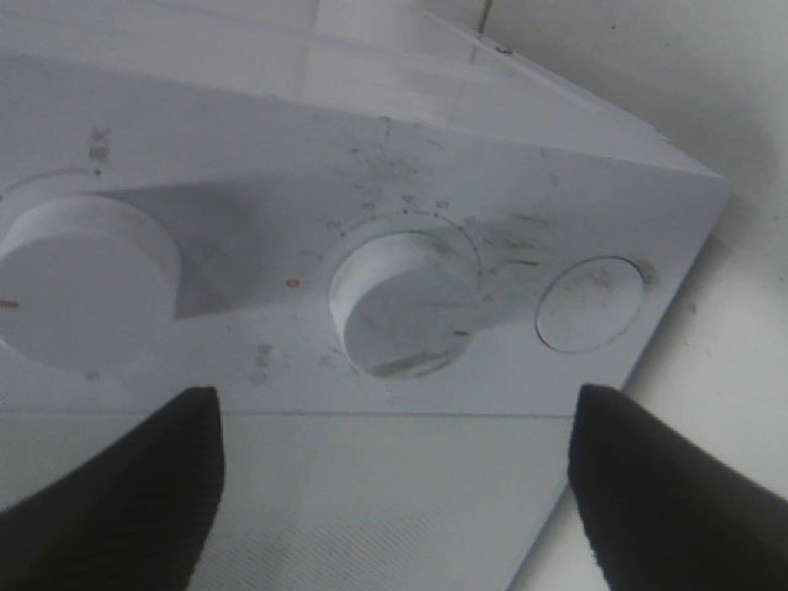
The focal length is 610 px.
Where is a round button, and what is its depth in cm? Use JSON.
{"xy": [594, 304], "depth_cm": 18.7}
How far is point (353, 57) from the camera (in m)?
0.19
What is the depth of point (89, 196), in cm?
13.3
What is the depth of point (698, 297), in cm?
20.8
